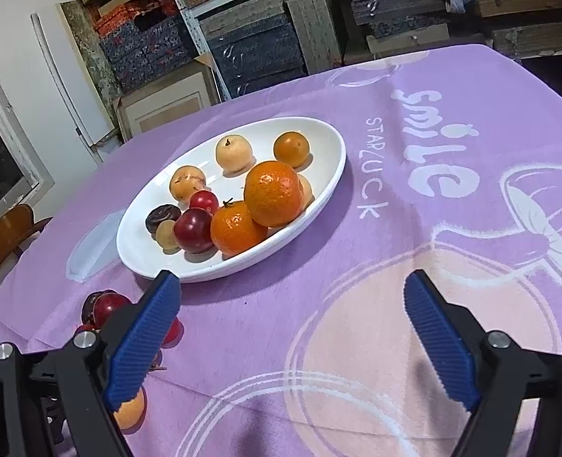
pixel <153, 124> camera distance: 147 cm.
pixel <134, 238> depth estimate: 32 cm.
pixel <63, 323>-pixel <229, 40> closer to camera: Pixel <63, 323>.
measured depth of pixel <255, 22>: 116 cm.
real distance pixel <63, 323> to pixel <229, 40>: 134 cm.
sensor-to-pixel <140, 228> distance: 34 cm.
